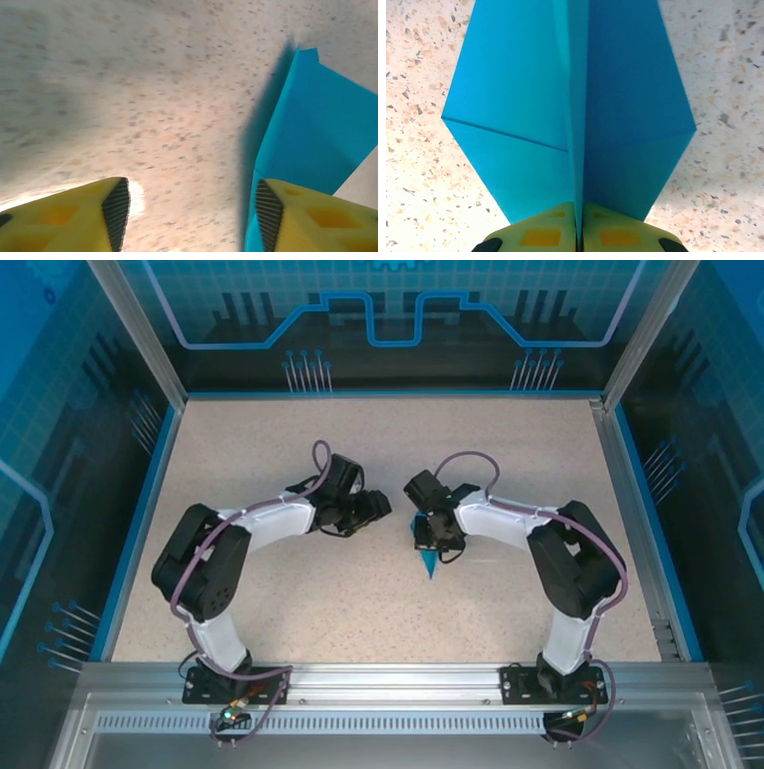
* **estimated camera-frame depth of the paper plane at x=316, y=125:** 0.173 m
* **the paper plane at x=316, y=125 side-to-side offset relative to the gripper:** right by 0.086 m
